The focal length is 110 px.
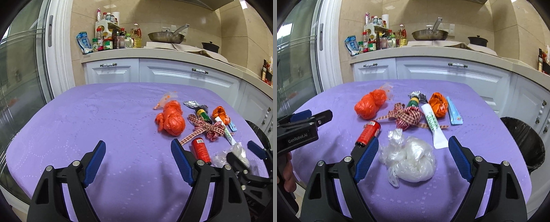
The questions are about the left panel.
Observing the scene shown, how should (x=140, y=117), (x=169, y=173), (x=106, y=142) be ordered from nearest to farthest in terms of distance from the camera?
(x=169, y=173), (x=106, y=142), (x=140, y=117)

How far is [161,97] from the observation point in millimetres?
337

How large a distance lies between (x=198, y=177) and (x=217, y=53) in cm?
106.0

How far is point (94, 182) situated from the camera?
11.4 centimetres

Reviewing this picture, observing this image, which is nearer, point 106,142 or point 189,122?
point 106,142

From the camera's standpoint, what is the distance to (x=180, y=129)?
0.572 ft

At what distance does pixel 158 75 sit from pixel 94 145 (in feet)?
1.90

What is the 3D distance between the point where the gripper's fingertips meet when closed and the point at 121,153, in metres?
0.05

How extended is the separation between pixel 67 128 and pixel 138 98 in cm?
22.6

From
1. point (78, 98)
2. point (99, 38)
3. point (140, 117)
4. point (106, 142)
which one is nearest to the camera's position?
point (106, 142)

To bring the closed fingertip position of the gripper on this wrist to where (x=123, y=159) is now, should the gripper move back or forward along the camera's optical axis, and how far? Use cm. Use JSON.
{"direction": "forward", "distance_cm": 2.1}

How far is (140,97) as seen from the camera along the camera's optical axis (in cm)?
33.4

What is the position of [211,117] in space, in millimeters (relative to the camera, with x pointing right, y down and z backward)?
(206, 8, -240)

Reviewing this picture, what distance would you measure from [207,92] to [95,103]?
0.48m

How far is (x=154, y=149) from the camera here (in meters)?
0.17

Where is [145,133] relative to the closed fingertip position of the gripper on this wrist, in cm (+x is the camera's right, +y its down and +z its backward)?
(1.4, 0.2, -7.0)

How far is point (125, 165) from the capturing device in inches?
5.64

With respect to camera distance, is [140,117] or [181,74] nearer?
[140,117]

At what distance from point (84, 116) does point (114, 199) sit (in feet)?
0.70

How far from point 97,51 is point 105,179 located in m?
0.75

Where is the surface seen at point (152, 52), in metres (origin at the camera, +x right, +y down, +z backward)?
(0.082, -0.361, -0.531)

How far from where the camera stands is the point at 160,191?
10.7 cm

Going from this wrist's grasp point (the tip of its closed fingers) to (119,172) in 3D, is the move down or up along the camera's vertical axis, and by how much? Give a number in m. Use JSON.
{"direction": "down", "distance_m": 0.047}

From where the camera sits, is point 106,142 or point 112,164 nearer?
point 112,164

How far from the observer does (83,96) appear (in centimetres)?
36.2

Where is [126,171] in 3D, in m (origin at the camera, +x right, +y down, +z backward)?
(-0.016, 0.081, -0.134)

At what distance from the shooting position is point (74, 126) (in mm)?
214
